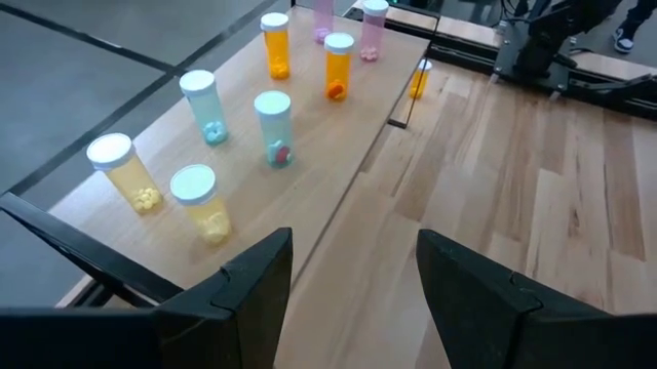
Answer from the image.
Looking down the gripper's axis, the fingertips are behind the pink bottle seen at (373,16) by 29.3 cm.
To reach the white cap seen at (110,150), the hand has to go left.
Using the gripper's own axes, the move from the fingertips to the yellow medicine bottle seen at (339,41) is 0.3 cm left, 7.7 cm up and 22.9 cm forward.
